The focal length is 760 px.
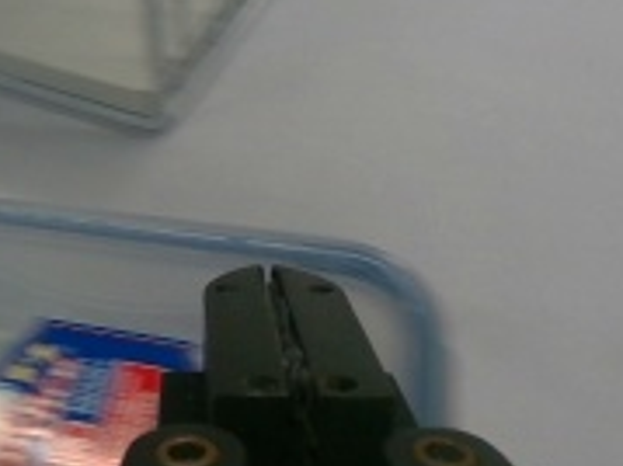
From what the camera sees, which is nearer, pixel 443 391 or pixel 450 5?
pixel 443 391

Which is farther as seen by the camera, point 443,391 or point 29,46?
point 29,46

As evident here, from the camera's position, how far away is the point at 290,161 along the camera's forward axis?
0.24 meters

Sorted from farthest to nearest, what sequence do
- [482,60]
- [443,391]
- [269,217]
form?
1. [482,60]
2. [269,217]
3. [443,391]

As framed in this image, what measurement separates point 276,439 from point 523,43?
0.741ft

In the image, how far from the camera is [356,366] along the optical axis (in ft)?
0.28

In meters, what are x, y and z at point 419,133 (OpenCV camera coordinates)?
(0.032, -0.030, 0.245)

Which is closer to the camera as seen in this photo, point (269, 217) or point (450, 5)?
point (269, 217)

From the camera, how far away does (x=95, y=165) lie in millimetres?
232

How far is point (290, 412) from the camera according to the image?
0.08 m

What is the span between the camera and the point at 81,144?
0.24 m

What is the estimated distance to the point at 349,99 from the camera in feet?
0.83

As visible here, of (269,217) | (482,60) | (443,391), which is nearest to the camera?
(443,391)

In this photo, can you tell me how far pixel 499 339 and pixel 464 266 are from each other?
2.4 cm

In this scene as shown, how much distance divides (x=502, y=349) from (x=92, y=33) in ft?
0.53

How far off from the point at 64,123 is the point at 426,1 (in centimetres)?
13.6

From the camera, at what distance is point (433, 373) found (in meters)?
0.19

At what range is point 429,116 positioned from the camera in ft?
0.82

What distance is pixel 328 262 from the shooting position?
8.37 inches

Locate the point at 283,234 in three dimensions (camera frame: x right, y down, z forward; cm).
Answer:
(-0.9, 0.1, 21.8)

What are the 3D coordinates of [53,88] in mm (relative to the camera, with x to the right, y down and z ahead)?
(-85, -48, 243)

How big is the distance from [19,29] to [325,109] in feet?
0.35

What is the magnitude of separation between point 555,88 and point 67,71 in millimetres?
157
